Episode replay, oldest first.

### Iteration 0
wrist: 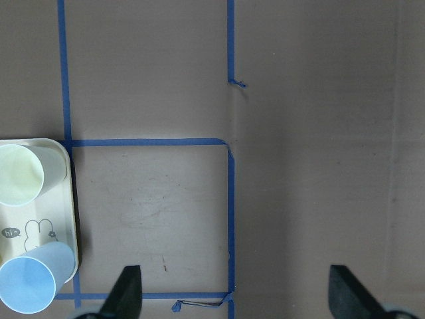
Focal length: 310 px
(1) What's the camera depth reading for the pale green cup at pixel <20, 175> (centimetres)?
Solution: Roughly 45.8 cm.

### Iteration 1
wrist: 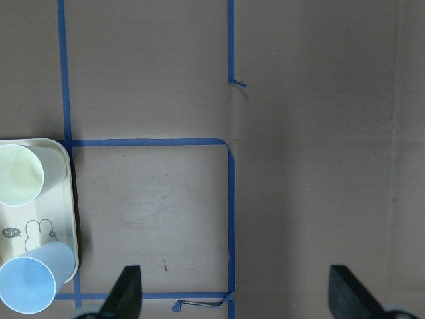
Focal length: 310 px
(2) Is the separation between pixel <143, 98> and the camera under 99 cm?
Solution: Yes
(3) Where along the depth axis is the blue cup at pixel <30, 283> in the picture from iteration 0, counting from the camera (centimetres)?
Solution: Looks like 43.9 cm.

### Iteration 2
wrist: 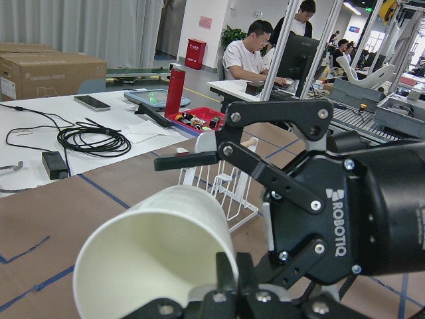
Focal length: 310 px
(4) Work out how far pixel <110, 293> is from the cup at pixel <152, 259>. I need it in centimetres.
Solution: 3.8 cm or so.
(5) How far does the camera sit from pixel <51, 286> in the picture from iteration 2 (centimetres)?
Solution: The depth is 46.2 cm.

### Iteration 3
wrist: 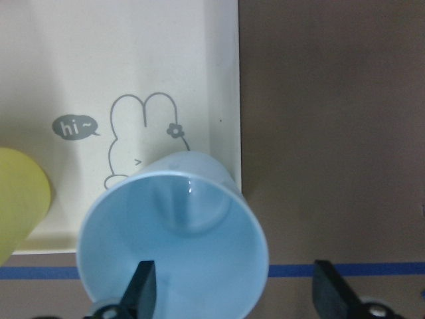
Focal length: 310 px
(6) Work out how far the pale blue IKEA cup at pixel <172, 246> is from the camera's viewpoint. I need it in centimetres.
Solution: Depth: 18.2 cm.
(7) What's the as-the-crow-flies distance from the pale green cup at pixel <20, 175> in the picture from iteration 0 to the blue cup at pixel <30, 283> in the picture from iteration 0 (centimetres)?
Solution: Close to 15.8 cm.
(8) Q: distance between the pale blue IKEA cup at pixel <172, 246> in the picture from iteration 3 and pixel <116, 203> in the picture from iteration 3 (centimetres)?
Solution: Straight line: 4.6 cm.
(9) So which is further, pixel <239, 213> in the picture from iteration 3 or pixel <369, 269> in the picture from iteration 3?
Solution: I think pixel <369, 269> in the picture from iteration 3.
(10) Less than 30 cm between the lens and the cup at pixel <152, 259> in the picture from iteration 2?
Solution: Yes
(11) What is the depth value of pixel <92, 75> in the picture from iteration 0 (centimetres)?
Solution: That's 44.3 cm.
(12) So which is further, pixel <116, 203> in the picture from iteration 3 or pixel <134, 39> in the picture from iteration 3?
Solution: Pixel <134, 39> in the picture from iteration 3 is deeper.
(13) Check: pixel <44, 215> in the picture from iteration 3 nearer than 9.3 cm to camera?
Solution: No
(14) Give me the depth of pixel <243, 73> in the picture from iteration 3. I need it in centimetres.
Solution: Depth: 19.1 cm.
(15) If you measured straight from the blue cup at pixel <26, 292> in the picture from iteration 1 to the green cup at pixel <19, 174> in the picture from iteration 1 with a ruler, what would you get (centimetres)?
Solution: approx 16.8 cm
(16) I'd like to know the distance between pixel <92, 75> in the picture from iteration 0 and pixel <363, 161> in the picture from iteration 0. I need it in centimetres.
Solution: roughly 41.6 cm
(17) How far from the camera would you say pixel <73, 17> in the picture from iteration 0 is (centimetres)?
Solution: The camera is 43.3 cm from pixel <73, 17> in the picture from iteration 0.
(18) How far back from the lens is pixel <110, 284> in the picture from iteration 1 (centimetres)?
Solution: Close to 47.9 cm.
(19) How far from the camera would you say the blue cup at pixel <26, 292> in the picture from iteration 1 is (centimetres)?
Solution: I'd say 42.5 cm.
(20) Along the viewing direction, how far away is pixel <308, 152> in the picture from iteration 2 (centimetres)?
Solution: Estimated at 18.0 cm.
